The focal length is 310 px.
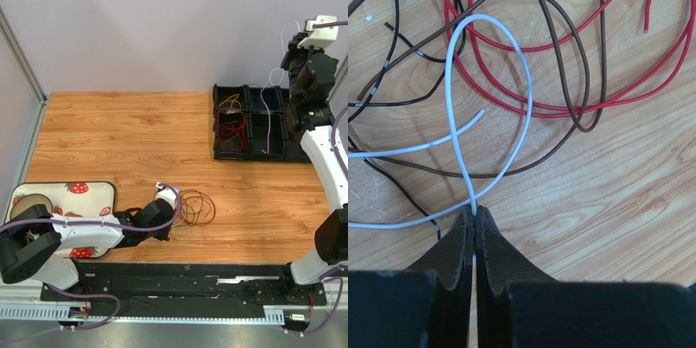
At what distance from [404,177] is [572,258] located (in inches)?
3.82

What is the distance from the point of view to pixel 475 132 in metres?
0.146

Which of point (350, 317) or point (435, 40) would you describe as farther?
point (435, 40)

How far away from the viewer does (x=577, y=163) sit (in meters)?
0.164

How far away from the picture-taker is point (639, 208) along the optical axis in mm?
179

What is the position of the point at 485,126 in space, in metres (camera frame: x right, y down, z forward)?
(-0.018, -0.022, 0.147)

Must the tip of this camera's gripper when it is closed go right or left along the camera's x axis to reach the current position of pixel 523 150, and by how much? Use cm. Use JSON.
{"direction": "right", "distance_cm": 2.3}

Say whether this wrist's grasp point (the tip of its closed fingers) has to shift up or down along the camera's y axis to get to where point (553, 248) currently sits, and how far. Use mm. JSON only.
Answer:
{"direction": "down", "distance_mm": 19}

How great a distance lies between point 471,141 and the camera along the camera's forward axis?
146mm

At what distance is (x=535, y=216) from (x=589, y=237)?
0.108ft

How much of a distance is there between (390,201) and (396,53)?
0.218 feet

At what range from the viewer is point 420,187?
5.60 inches

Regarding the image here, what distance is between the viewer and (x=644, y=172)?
176 millimetres

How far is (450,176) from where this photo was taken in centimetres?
14.5

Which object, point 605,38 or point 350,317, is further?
point 605,38

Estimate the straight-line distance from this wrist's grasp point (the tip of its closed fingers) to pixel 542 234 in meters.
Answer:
0.038

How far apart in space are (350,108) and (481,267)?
0.315 ft

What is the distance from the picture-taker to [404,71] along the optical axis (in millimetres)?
133

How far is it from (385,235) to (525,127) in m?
0.084

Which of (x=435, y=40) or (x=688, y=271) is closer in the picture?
(x=435, y=40)

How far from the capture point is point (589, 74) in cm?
15.7

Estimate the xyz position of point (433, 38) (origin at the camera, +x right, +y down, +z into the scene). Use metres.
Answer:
(-0.038, -0.058, 0.131)

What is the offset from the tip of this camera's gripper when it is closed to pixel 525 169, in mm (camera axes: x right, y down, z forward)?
(24, -22, 2)

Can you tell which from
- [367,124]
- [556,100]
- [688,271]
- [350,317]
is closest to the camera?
[350,317]

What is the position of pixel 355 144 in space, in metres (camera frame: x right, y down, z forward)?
(-0.074, -0.013, 0.131)

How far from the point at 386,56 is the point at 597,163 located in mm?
114

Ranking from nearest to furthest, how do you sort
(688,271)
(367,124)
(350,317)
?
(350,317) < (367,124) < (688,271)
